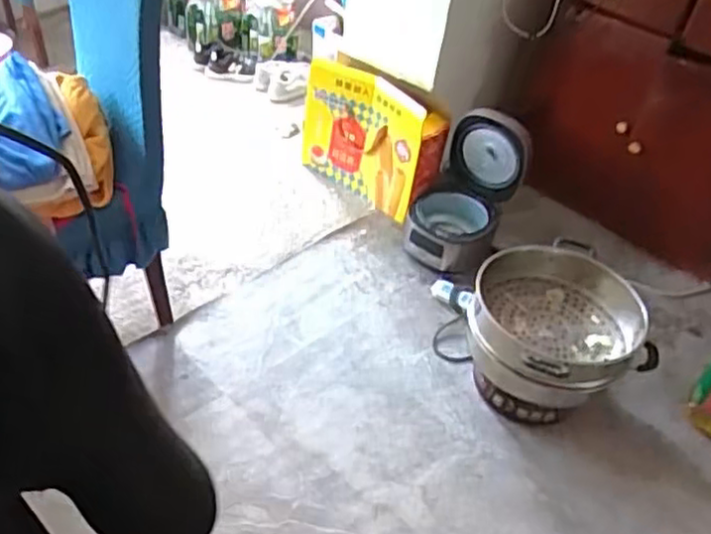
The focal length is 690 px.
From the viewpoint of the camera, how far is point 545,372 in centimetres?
148.6

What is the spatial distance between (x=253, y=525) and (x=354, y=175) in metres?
1.174

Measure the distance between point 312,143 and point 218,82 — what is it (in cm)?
67.1

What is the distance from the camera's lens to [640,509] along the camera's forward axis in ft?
5.211

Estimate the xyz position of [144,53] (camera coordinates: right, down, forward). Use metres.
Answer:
(-0.411, -0.416, 1.306)

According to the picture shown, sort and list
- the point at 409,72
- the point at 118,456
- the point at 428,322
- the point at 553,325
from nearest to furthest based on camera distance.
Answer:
the point at 118,456, the point at 553,325, the point at 428,322, the point at 409,72

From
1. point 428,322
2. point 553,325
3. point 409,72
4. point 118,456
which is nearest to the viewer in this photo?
point 118,456

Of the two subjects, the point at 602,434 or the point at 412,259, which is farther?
the point at 412,259

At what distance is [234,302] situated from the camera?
1.905 meters

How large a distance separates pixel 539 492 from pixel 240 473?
67.9 cm

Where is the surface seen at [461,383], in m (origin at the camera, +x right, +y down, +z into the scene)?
(0.262, 0.294, 1.782)

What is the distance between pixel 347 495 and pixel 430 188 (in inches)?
40.03

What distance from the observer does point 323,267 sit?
202.2 centimetres

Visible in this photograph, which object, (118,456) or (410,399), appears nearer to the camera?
(118,456)

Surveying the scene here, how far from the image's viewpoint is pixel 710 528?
1583mm

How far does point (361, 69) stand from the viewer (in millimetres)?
2089

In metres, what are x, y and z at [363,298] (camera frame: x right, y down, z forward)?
(0.018, 0.089, 1.977)

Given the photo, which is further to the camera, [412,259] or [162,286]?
[412,259]

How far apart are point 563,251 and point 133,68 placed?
1076 mm

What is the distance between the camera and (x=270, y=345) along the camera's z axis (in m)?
1.885

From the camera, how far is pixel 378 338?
1.875m

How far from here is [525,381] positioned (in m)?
1.540

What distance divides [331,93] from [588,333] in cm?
102.5
